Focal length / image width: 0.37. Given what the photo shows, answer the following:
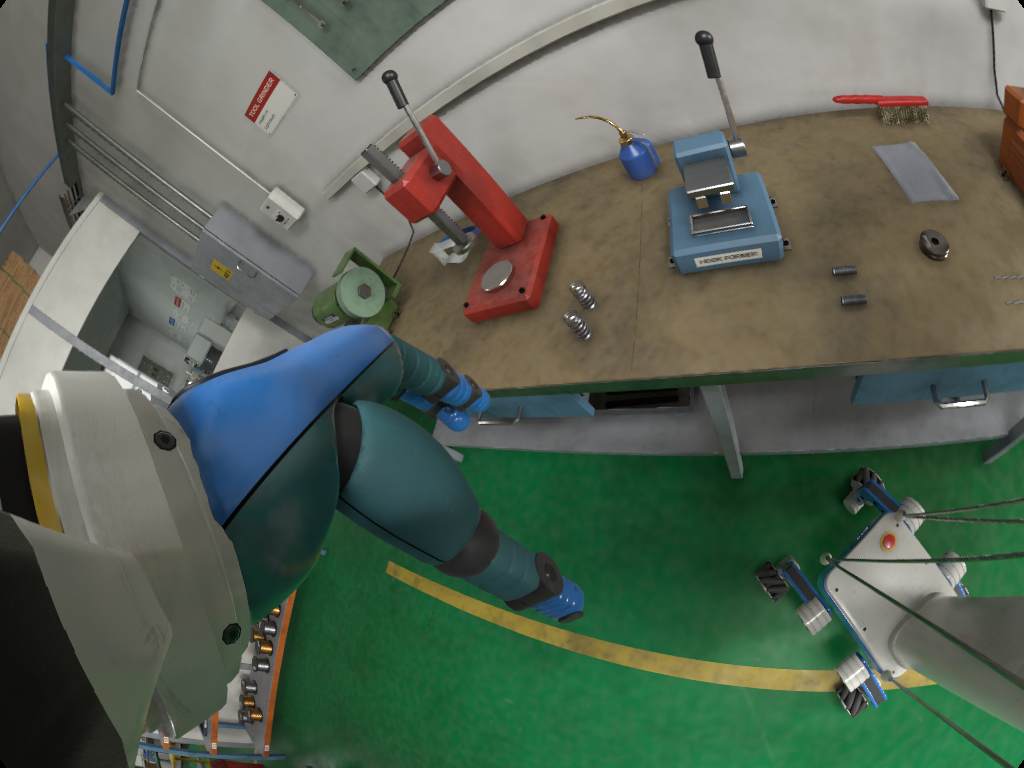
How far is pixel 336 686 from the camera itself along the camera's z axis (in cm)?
161.6

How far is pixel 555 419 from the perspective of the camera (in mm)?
1407

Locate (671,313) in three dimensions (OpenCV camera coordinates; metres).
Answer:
(0.272, -0.120, 0.607)

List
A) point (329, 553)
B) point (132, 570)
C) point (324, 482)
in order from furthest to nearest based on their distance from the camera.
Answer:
point (329, 553)
point (324, 482)
point (132, 570)

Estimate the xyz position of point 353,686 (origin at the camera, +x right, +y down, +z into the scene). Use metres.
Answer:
(-0.894, 1.706, 1.554)

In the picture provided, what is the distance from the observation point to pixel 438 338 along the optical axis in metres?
0.994

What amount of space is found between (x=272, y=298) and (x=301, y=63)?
4.490 feet

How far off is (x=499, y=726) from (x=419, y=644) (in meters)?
0.570

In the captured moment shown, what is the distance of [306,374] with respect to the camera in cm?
7.6

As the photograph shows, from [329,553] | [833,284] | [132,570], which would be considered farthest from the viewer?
[329,553]

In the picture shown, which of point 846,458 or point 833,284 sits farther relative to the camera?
point 846,458

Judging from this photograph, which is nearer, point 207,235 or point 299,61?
point 299,61

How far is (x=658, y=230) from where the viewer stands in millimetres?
709

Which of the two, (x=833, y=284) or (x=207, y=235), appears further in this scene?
(x=207, y=235)

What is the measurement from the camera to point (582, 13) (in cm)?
55.1

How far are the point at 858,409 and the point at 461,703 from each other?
1.808m

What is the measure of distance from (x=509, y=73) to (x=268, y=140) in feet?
3.146

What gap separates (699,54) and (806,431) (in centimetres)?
101.8

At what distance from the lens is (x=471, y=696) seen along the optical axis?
1.215 meters

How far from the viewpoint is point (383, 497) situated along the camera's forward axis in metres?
0.079

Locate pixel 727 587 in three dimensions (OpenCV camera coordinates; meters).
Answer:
(0.673, 0.635, 0.946)

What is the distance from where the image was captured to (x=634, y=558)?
1.178 metres

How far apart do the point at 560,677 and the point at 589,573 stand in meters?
0.418
